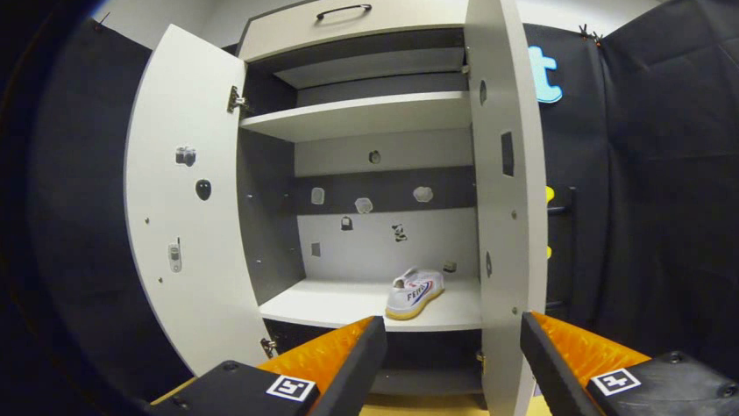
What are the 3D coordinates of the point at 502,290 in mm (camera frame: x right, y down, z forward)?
(137, 104, 265)

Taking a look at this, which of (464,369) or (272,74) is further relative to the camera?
(272,74)

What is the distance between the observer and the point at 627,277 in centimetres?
68.2

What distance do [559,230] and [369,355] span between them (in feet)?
3.356

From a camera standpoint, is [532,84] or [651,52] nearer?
[532,84]

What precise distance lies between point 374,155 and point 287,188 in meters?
0.263

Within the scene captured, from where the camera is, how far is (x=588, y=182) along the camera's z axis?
824mm

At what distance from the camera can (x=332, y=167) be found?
0.787 metres

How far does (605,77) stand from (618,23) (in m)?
0.507

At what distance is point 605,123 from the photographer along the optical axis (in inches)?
30.83

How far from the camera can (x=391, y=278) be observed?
76.9 centimetres

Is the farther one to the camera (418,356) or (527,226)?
(418,356)

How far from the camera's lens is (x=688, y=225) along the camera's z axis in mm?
407

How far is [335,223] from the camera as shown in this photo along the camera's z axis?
0.796 metres

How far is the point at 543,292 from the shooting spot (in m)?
0.175

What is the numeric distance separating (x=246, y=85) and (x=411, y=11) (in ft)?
1.264

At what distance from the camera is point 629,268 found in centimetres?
67.2

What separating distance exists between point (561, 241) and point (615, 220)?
9.98 inches

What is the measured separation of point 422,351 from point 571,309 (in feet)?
2.394

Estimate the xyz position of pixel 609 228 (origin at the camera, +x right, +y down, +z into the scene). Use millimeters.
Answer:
(925, 113, 808)

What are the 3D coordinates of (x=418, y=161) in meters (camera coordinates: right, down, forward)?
(0.128, -0.141, 0.730)
